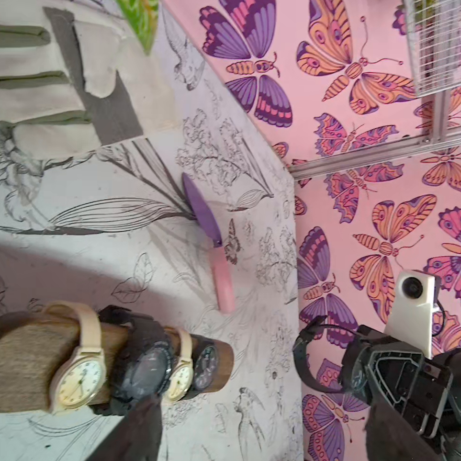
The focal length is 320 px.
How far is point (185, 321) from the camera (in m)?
0.438
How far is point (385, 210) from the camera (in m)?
0.879
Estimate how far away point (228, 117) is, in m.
0.634
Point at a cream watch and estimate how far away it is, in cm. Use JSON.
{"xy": [78, 380], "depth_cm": 19.9}
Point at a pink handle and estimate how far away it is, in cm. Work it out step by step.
Position in the image: (219, 260)
Endpoints: (216, 247), (228, 313)
Size in the image = sqrt((228 - 216)**2 + (313 - 247)**2) = 67 px
Real size ~ 10.0 cm
Distance from the camera = focal length * real size / size in the image = 320 * 10.0 / 67 = 47.8 cm
